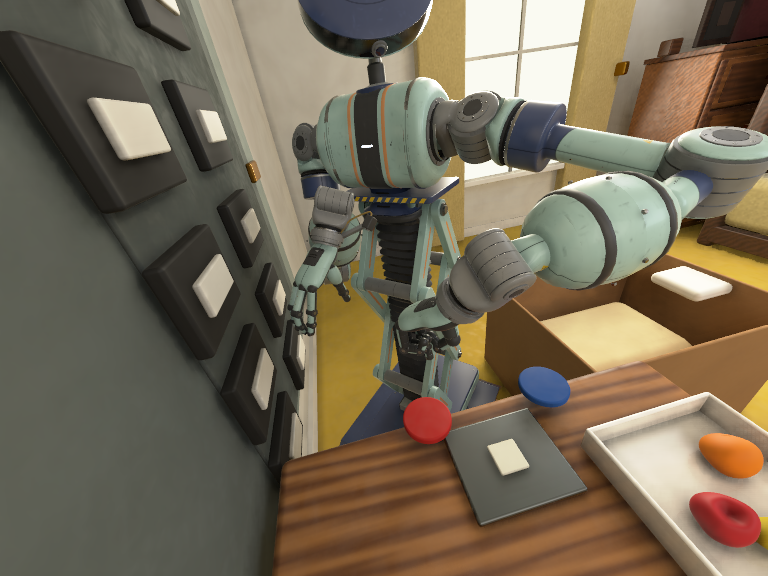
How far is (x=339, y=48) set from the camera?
560 millimetres

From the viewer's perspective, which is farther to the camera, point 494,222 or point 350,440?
point 494,222

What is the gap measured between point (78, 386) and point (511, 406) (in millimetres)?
635

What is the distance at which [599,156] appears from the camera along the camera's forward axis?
0.431 m

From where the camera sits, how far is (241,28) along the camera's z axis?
6.745ft

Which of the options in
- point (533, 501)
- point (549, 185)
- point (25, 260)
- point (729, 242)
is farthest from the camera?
point (549, 185)

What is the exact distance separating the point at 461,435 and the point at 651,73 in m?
3.508

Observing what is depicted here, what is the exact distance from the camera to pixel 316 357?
190.9 centimetres

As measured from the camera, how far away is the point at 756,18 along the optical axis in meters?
2.120

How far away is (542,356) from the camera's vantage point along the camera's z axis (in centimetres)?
113.6

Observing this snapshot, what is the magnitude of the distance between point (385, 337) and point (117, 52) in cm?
92.1

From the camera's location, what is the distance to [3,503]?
7.01 inches

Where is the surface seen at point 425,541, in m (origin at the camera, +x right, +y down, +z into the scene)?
(0.061, 0.370, 0.421)

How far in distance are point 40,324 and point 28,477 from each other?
0.348ft

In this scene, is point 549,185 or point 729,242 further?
point 549,185

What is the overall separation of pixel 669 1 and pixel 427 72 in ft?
7.592

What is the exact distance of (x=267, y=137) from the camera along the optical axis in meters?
2.155

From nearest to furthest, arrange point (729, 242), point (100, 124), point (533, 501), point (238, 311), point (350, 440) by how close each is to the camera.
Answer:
point (100, 124), point (533, 501), point (238, 311), point (350, 440), point (729, 242)

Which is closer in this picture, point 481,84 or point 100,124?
point 100,124

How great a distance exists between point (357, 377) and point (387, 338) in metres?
0.758

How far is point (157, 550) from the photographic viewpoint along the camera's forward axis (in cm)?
27.8

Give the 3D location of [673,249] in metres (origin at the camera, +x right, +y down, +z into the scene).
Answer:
(2.443, -0.325, 2.436)

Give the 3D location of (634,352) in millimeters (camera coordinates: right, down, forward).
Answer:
(1052, 271, 1212)
